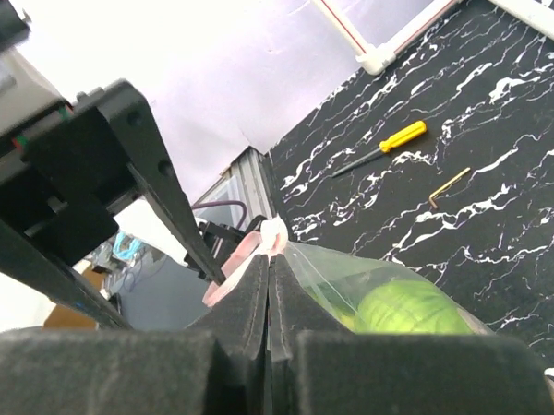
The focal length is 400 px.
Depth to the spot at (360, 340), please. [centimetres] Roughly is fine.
The depth is 3 centimetres.
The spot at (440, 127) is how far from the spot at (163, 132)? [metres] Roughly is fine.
My estimate is 0.52 metres.
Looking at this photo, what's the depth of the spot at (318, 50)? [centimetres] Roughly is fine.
The camera is 74 centimetres from the spot at (318, 50).
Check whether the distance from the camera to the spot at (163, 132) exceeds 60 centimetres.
yes
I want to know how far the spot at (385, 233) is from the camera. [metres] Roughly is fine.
About 0.53 metres.
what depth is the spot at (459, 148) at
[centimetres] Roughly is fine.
I'd say 51 centimetres.
